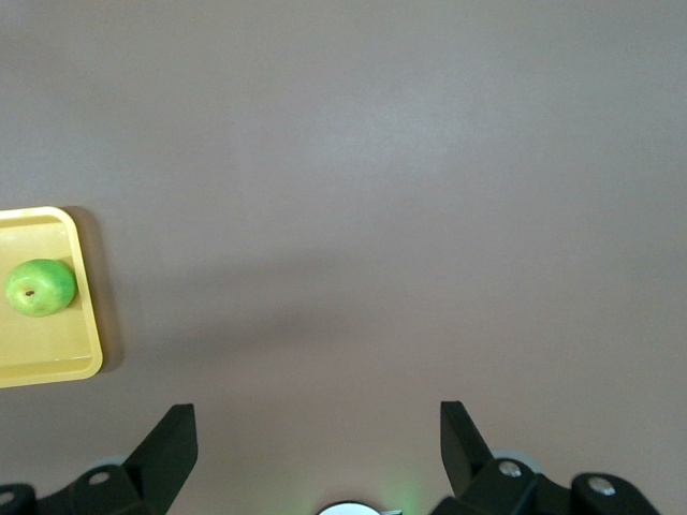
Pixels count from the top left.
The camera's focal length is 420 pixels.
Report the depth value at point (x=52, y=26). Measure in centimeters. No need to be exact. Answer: 57
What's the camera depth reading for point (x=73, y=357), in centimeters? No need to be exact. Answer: 65
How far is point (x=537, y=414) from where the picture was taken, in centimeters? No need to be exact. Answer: 68
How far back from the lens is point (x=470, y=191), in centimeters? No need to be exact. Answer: 62
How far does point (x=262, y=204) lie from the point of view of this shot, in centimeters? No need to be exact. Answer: 62
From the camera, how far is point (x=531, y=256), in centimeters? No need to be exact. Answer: 64
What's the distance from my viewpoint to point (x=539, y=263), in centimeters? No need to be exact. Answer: 64
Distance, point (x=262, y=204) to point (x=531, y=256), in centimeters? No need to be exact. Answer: 42
